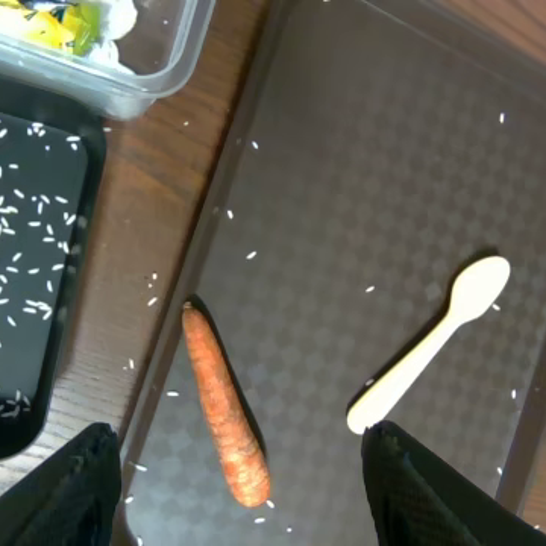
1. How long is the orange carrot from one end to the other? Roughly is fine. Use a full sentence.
Along its longest axis, the orange carrot measures 13 cm.
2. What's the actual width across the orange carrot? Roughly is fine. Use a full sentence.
The physical width of the orange carrot comes out to 2 cm.
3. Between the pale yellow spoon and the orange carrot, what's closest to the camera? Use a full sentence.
Between the pale yellow spoon and the orange carrot, the one more in the foreground is the orange carrot.
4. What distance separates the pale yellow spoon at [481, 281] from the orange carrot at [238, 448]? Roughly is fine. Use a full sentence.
The Euclidean distance from the pale yellow spoon at [481, 281] to the orange carrot at [238, 448] measures 21 cm.
